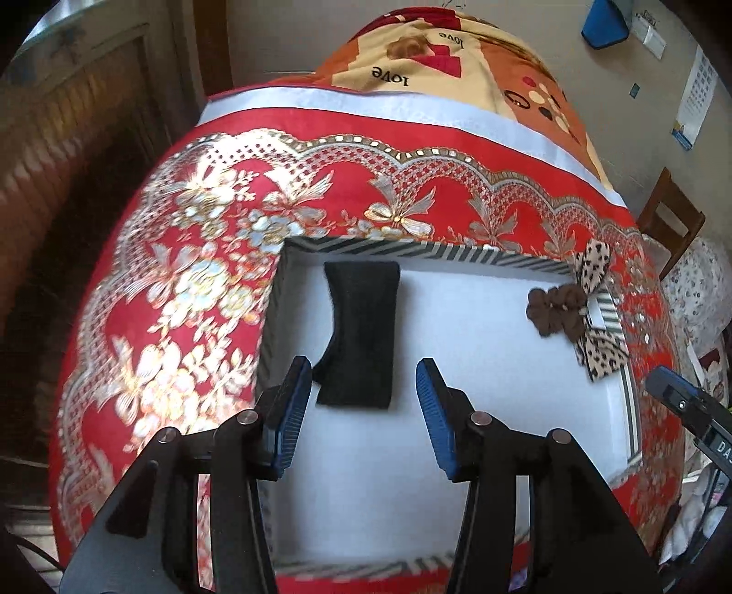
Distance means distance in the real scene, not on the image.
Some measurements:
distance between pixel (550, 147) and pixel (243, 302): 0.43 m
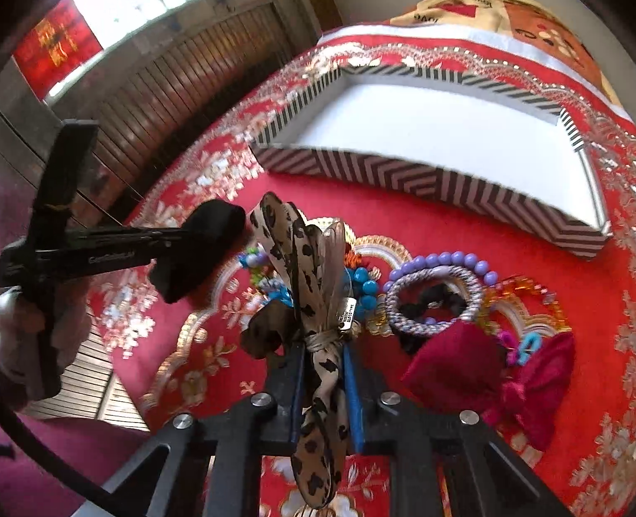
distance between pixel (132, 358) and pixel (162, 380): 0.06 m
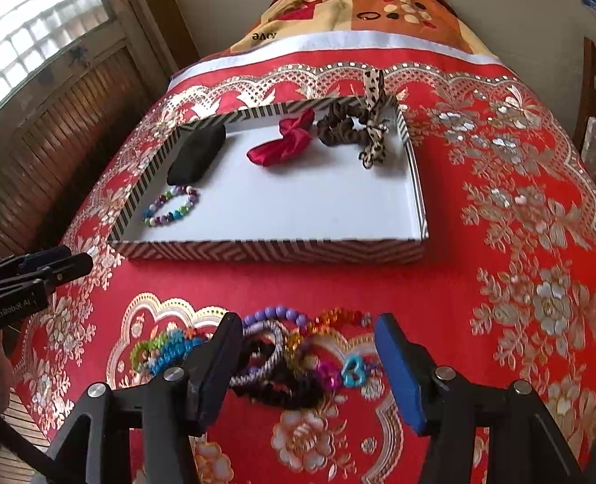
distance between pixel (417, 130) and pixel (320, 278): 0.23 m
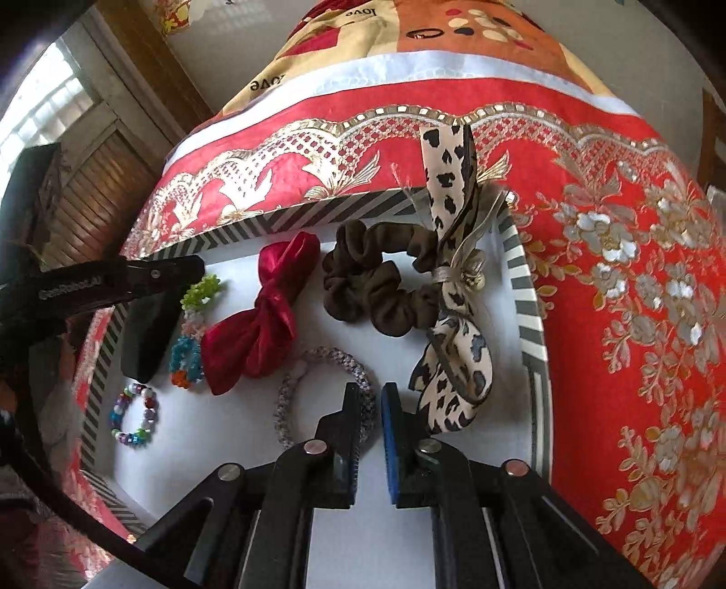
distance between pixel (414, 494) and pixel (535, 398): 0.06 m
